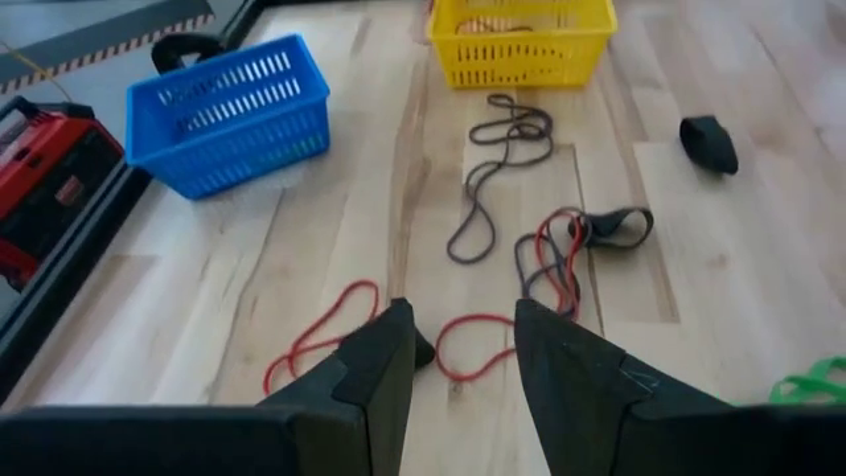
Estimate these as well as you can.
In image terms, to be aligned with the gripper, the blue basket at pixel (242, 94) must travel to the right.
To line up with the yellow basket at pixel (509, 41), the gripper should sidestep right.
